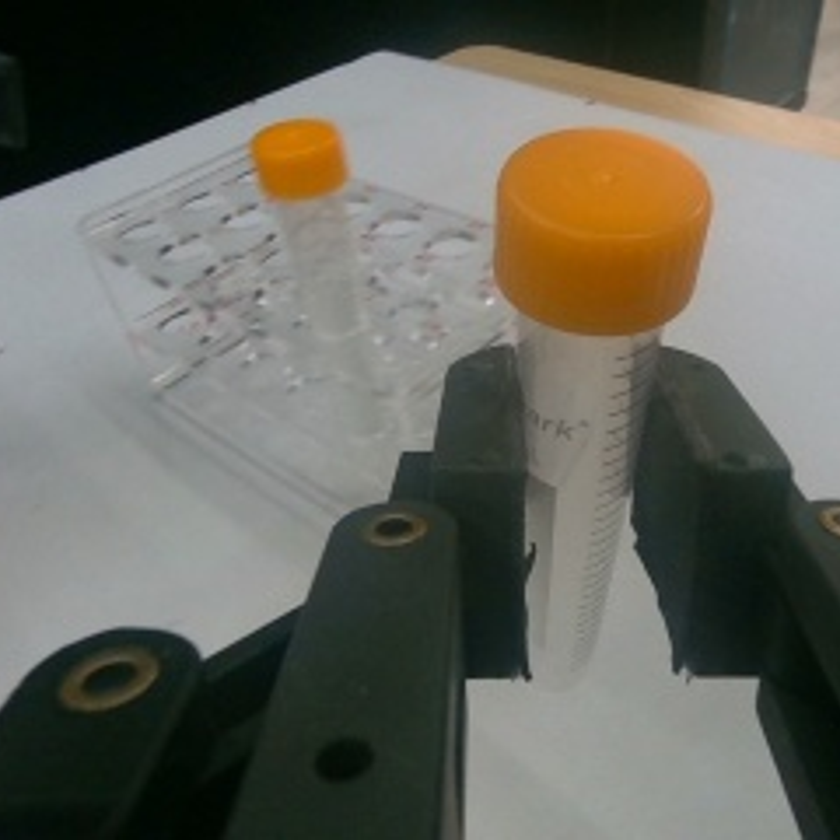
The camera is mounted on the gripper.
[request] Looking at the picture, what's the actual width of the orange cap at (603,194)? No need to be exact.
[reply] Around 2 centimetres, I'd say.
